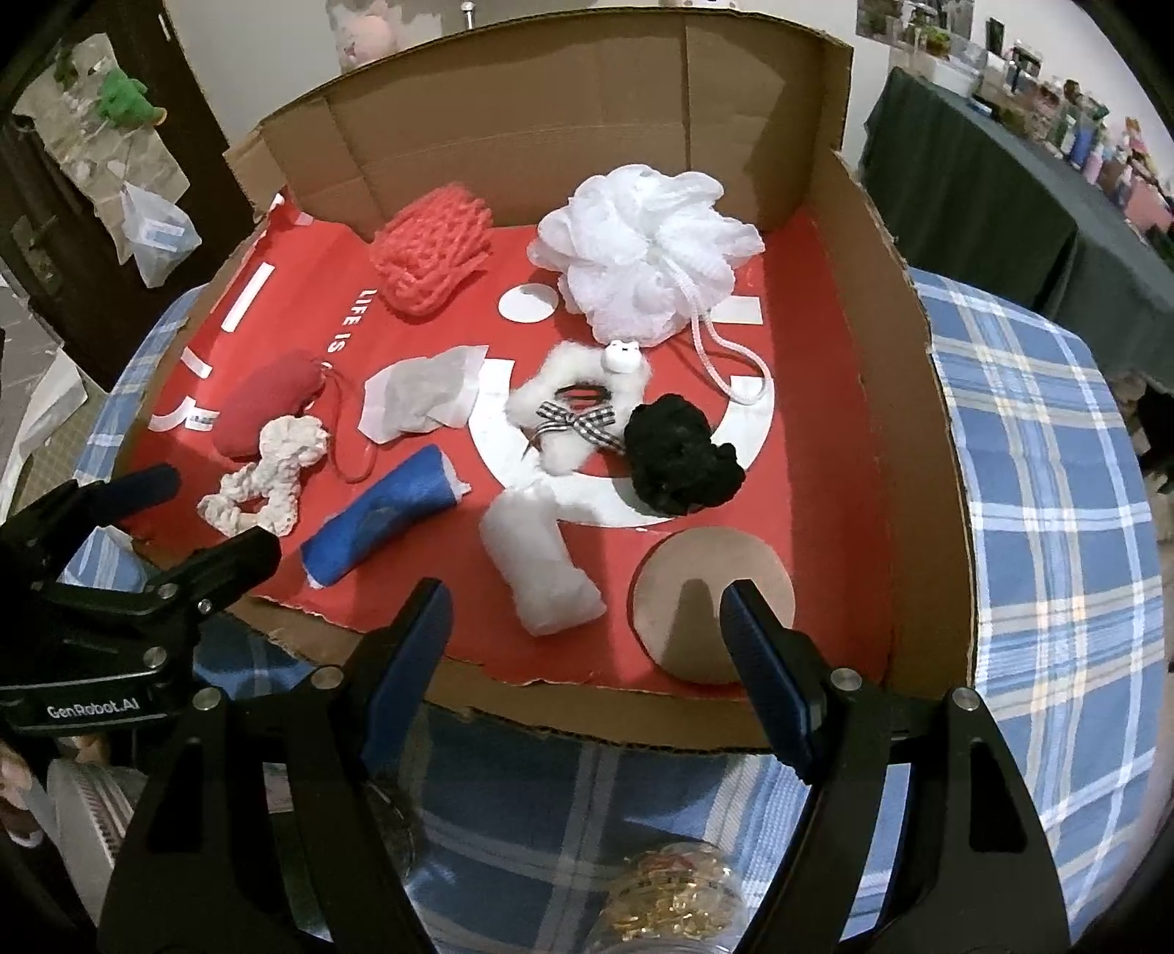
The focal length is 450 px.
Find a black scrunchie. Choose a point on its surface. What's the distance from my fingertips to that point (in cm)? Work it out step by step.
Where the fingertips would meet: pixel (587, 593), depth ≈ 12.9 cm
Black scrunchie: pixel (682, 475), depth ≈ 13.9 cm
Ahead = object depth - fingertip depth = 13.9 - 12.9 = 1.0 cm
Right of the fingertips ≈ 3.0 cm
Down from the fingertips ≈ -3.4 cm
Straight-line distance = √(ahead² + right² + down²) = √(1.0² + 3.0² + (-3.4)²) = 4.6 cm
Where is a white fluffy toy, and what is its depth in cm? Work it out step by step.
Location: (569, 435)
Edge pixels: (534, 437), (645, 358)
Size in the image = √((645 - 534)² + (437 - 358)²) = 136 px
Physical size ≈ 5.5 cm
Distance from the camera = focal length · physical size / size in the image = 450 · 5.5 / 136 = 18.2 cm
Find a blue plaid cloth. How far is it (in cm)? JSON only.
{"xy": [532, 823], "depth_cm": 12.0}
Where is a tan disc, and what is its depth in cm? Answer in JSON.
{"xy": [679, 588], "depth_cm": 14.5}
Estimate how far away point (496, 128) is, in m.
0.20
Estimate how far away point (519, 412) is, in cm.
18.4
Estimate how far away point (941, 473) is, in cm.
9.0
